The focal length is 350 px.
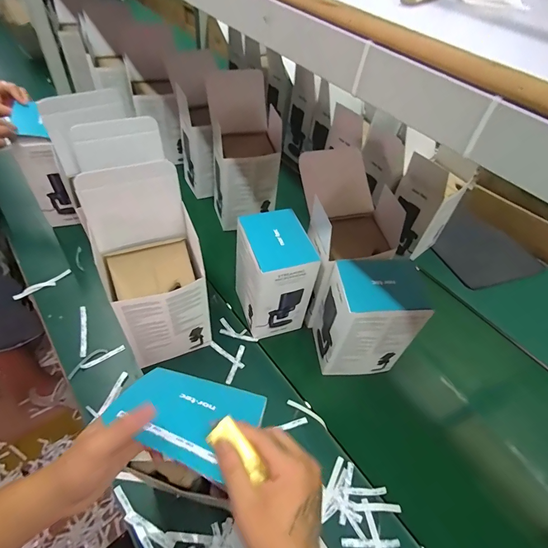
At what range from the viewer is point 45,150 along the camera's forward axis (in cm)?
76.7

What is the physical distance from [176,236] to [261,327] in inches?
10.46

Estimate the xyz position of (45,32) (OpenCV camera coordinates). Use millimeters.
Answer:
(-965, -1019, 1470)

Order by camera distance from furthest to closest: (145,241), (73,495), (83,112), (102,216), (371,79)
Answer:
1. (83,112)
2. (145,241)
3. (102,216)
4. (73,495)
5. (371,79)

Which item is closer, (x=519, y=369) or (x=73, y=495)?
(x=73, y=495)

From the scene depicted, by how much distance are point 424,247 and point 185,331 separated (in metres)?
0.687

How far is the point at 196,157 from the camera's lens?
3.231ft

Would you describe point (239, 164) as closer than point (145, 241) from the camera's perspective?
No

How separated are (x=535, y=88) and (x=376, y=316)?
415 millimetres

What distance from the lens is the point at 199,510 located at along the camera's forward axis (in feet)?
1.822

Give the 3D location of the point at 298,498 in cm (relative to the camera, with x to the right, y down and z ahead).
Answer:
(2.0, 18.4, 28.5)

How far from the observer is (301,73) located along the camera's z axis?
1059mm

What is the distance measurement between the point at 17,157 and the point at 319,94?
2.561ft

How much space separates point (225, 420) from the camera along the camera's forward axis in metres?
0.332

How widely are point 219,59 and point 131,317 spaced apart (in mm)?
1156

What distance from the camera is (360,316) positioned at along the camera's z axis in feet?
1.871

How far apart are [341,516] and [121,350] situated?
50.9cm

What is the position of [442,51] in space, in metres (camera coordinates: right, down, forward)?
(0.108, -0.144, 0.224)

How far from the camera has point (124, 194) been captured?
0.530 m

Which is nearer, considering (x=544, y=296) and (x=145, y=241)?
(x=145, y=241)

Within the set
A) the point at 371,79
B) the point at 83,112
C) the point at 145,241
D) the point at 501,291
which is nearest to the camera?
the point at 371,79

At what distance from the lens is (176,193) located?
55.3 cm

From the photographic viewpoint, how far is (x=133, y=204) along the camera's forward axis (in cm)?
54.4
